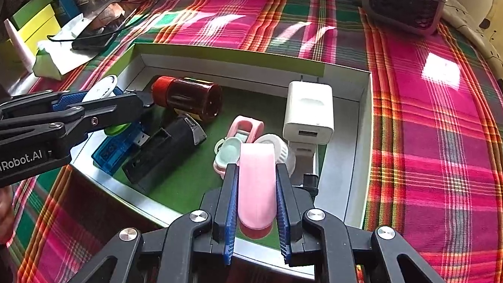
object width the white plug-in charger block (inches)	1.2
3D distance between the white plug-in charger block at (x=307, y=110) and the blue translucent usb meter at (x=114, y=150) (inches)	6.1
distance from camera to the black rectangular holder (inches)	6.0
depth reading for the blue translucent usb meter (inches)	6.6
